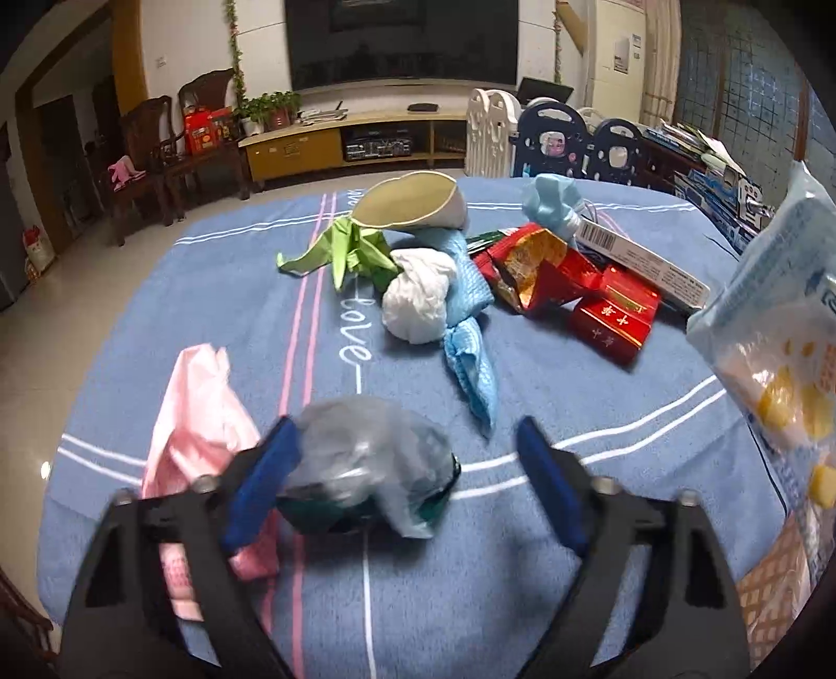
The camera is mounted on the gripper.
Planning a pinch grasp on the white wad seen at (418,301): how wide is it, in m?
It measures about 0.035m.
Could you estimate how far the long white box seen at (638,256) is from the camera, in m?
Somewhere near 0.213m.
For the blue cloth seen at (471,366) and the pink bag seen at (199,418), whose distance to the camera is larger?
The blue cloth is deeper.
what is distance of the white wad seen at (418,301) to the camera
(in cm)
The camera is 18.2cm from the white wad seen at (418,301).
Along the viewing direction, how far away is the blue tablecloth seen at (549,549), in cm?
11.0cm from the camera.
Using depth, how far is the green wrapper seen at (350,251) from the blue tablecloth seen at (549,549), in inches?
About 9.1in apart.
